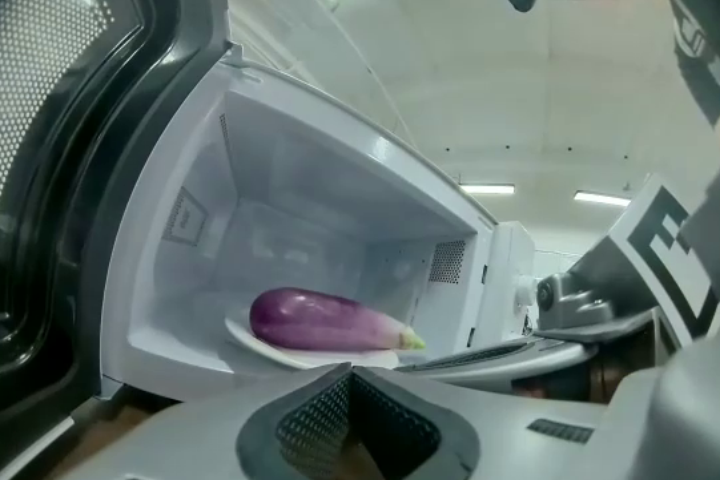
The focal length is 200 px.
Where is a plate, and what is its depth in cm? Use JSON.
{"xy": [320, 359], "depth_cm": 13.5}
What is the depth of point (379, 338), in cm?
16.3
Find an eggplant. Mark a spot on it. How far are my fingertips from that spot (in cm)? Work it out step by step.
Where the fingertips would meet: pixel (369, 354), depth: about 11.0 cm
Eggplant: pixel (290, 318), depth: about 13.8 cm
Ahead = object depth - fingertip depth = 13.8 - 11.0 = 2.8 cm
Right of the fingertips: about -5.5 cm
Down from the fingertips: about -1.3 cm
Distance = sqrt(ahead^2 + right^2 + down^2) = sqrt(2.8^2 + (-5.5)^2 + (-1.3)^2) = 6.3 cm
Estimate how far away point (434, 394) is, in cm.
6.8
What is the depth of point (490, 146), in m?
2.777
